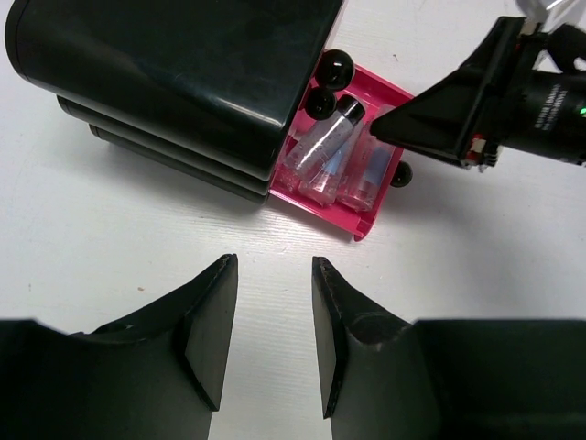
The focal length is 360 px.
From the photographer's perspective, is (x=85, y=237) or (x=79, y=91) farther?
(x=85, y=237)

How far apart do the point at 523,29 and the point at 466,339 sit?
0.941ft

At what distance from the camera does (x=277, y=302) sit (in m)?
0.40

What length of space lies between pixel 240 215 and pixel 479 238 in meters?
0.29

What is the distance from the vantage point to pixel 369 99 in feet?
1.37

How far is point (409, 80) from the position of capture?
0.44 meters

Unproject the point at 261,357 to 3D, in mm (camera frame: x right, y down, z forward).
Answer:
(-27, 146, 391)

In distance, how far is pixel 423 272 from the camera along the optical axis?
418mm

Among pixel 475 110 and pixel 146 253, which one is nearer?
pixel 475 110

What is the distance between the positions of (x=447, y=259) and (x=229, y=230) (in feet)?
0.84

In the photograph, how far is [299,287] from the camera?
15.86 inches

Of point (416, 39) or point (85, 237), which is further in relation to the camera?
point (416, 39)

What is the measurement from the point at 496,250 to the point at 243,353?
321 millimetres

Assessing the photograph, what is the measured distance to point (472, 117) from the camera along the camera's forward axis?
25.3cm

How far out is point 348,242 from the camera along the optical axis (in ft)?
1.36

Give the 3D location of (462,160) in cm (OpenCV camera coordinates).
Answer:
(13.3, -4.7, 26.9)

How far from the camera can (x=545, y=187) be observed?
17.49 inches
